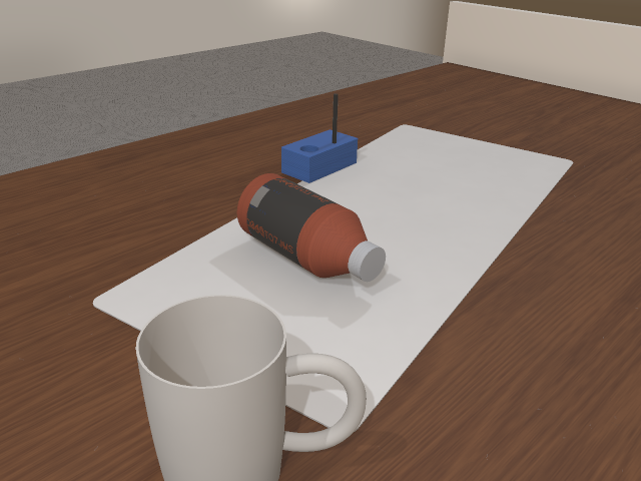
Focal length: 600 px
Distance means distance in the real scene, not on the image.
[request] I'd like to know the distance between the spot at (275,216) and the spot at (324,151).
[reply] 20 cm
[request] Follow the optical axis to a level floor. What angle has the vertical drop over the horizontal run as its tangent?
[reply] 29 degrees
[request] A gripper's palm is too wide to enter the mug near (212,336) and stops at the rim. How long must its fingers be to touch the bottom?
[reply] 9 cm
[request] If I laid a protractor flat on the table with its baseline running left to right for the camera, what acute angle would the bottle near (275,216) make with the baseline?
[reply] 48 degrees
